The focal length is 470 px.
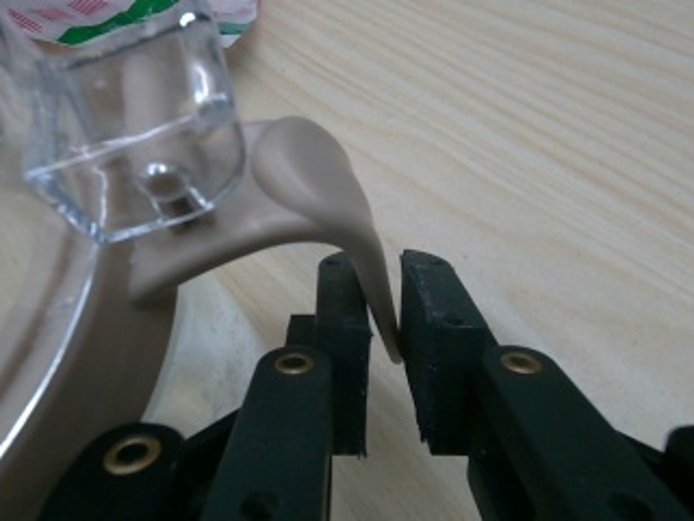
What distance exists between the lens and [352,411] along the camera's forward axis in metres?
0.076

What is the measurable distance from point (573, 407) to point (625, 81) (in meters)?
0.163

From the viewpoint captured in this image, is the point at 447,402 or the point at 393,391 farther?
the point at 393,391

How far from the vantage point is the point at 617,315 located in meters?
0.133

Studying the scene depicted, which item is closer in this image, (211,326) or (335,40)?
(211,326)

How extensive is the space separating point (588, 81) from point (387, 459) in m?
0.155

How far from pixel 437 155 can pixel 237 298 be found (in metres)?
0.085

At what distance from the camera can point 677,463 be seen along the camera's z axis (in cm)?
5.7

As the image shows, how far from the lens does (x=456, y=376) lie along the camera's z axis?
7.4 cm

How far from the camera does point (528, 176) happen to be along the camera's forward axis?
160mm

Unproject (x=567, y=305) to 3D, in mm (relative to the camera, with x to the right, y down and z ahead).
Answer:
(63, 13, 137)

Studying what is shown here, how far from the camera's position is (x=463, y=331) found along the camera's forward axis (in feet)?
0.242

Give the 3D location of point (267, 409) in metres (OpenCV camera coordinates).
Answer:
(-0.010, 0.019, 0.061)

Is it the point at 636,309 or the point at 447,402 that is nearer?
the point at 447,402

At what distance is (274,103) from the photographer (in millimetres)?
190

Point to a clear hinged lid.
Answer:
(139, 131)

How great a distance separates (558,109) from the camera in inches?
6.82

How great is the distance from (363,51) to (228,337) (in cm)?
13.6
